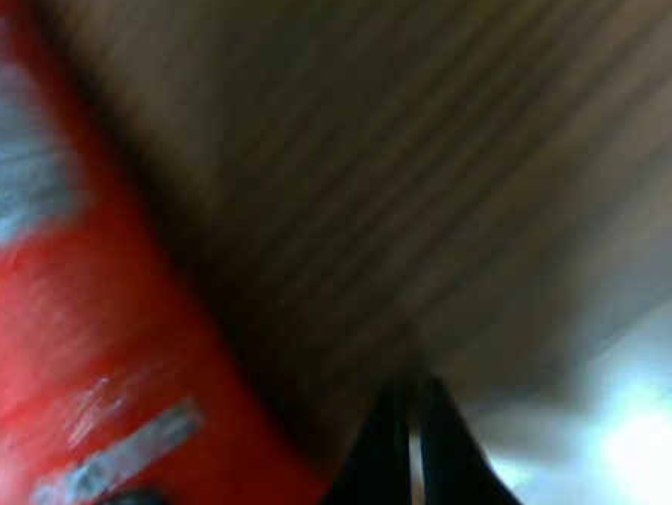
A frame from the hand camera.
To reach the package, the hand has to go left.
